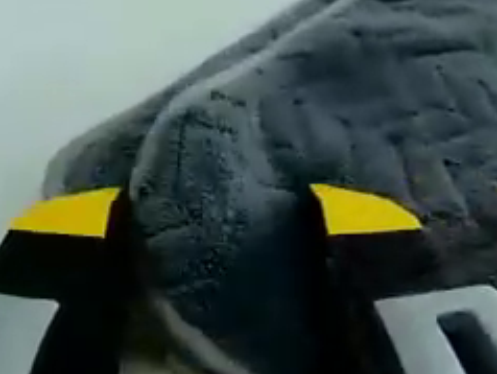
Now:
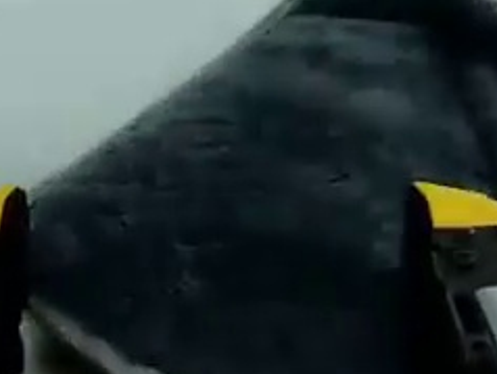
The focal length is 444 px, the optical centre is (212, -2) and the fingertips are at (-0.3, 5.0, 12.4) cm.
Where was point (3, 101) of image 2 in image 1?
[60, 49]
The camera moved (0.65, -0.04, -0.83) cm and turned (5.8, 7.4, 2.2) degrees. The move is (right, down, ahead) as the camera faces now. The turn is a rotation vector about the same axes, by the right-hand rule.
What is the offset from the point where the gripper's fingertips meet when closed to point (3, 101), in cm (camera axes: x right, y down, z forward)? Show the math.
Same point in image 1: (60, 49)
Lens distortion: too large to triangulate
Depth by eye ≈ 23.5 cm
Right of the camera ≈ -12.3 cm
Down from the camera ≈ 6.0 cm
From the fingertips = (right, down, depth) - fingertips = (-12.3, 6.0, 23.5) - (-0.3, 5.0, 12.4) = (-12.0, 1.0, 11.1) cm
Is that point where the fingertips would close? no
